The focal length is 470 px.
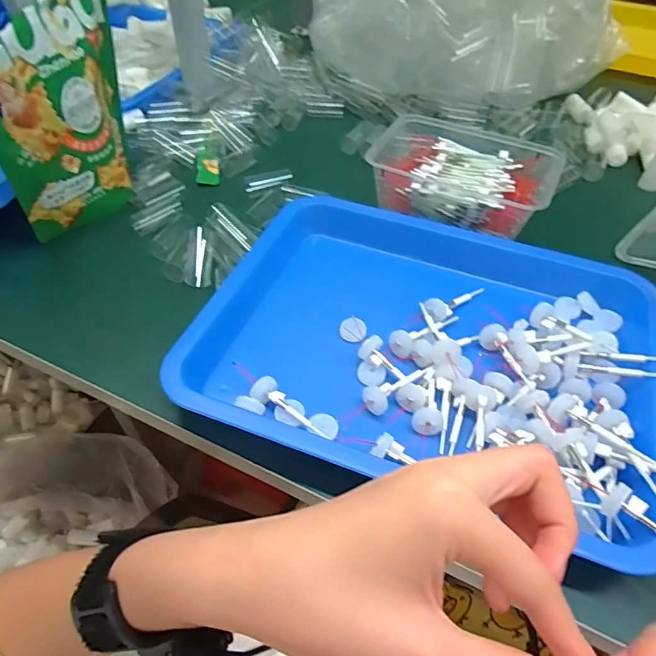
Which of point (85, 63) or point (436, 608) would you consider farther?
point (85, 63)

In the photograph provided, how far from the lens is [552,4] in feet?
2.03

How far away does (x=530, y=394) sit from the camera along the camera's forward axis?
0.33 m

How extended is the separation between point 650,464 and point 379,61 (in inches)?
21.87

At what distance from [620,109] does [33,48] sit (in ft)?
2.15

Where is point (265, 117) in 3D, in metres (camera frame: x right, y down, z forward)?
(-0.079, -0.260, 0.616)

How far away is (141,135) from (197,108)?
0.08 meters

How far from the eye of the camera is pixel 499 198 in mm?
437

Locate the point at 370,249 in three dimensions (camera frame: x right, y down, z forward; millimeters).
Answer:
(42, -77, 488)

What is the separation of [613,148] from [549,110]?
0.09 m

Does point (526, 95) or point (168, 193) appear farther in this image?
point (526, 95)

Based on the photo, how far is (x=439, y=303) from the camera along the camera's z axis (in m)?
0.39

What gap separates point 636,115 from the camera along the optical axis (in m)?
0.62

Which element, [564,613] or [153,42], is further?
[153,42]

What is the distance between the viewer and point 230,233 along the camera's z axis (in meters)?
0.45

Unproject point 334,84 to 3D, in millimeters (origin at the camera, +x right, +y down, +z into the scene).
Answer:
(7, -323, 665)

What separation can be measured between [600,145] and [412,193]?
0.966 feet

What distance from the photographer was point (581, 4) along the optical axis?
0.61 m

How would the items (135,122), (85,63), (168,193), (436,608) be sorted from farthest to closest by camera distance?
(135,122) → (168,193) → (85,63) → (436,608)

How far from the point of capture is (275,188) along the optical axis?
1.686ft

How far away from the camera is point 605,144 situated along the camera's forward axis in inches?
23.44

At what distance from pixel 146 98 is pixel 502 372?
55.3 centimetres

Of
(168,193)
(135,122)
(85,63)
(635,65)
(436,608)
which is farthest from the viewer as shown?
(635,65)
